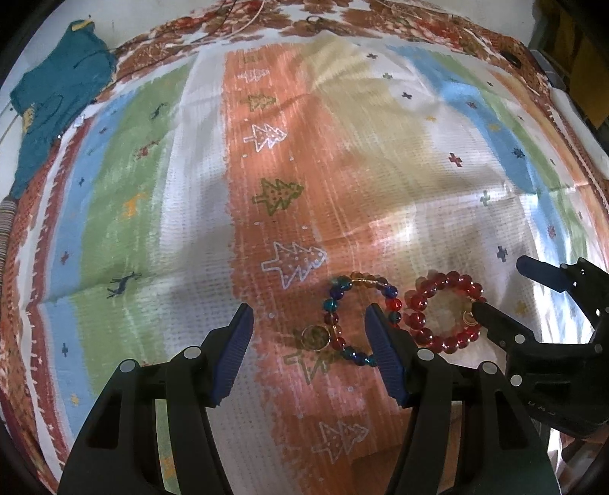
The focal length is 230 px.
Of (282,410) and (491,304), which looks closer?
(282,410)

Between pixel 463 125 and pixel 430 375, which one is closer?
pixel 430 375

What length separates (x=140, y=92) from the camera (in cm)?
25.8

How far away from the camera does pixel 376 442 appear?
121 mm

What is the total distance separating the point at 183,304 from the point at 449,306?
0.648ft

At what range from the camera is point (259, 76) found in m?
0.24

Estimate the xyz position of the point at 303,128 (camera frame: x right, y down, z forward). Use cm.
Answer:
(-0.5, -12.2, 20.9)

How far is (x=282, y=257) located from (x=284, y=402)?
98mm

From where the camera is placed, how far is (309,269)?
0.509ft

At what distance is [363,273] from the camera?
163 millimetres

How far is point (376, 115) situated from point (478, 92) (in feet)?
0.93

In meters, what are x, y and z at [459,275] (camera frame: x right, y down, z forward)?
(0.121, 0.019, 0.158)

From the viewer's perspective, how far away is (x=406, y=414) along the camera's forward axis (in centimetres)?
12.8

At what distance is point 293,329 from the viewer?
0.15 metres

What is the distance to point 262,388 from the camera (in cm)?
13.1

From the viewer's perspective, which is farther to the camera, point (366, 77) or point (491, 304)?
point (366, 77)

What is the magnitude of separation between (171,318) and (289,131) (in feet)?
0.64

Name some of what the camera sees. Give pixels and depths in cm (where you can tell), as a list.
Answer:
- teal garment (53,95)
- striped patterned cloth (342,171): 18.9 cm
- red bead bracelet (441,312)
- multicolour bead bracelet (342,316)
